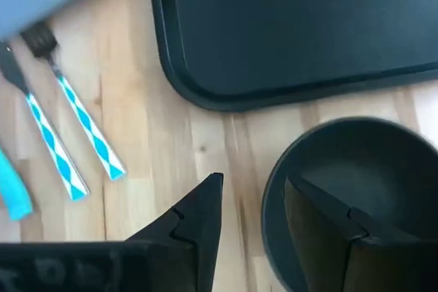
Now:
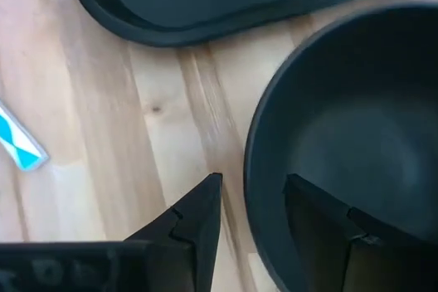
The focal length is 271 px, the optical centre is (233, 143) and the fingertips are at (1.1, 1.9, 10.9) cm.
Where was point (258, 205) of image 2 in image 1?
[268, 223]
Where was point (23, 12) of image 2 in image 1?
[122, 73]
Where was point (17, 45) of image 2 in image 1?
[116, 94]
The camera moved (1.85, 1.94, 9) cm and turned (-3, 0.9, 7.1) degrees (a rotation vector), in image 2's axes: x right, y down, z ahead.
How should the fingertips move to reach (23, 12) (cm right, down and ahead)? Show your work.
Same point in image 1: (122, 73)
Lens distortion: small
Corrected for the turn = (122, 73) rotated by (3, -0.9, -7.1) degrees = (107, 72)
Disparity in x = 107 - 23 = 84 px
Pixels from centre = 107 - 233 = -126 px
Depth = (focal length × move right - pixels from centre × move ahead) / disparity = (271 × 1.85 - (-126) × 9) / 84 = (501.35 - (-1134)) / 84 = 1635.35 / 84 = 19.5 cm
Right of the camera ≈ -15.4 cm
Down from the camera ≈ -9.5 cm
Offset = (right, down, depth) - fingertips = (-15.4, -9.5, 19.5) - (1.1, 1.9, 10.9) = (-16.5, -11.4, 8.6) cm
Would the fingertips close on that exact spot? no
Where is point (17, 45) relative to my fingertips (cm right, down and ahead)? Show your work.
Same point in image 1: (116, 94)
Lens distortion: small
Corrected for the turn = (116, 94) rotated by (3, -0.9, -7.1) degrees = (104, 94)
Disparity in x = 104 - 17 = 87 px
Pixels from centre = 104 - 233 = -129 px
Depth = (focal length × move right - pixels from centre × move ahead) / disparity = (271 × 1.85 - (-129) × 9) / 87 = (501.35 - (-1161)) / 87 = 1662.35 / 87 = 19.1 cm
Right of the camera ≈ -15.4 cm
Down from the camera ≈ -7.1 cm
Offset = (right, down, depth) - fingertips = (-15.4, -7.1, 19.1) - (1.1, 1.9, 10.9) = (-16.5, -9.0, 8.2) cm
Would the fingertips close on that exact spot? no
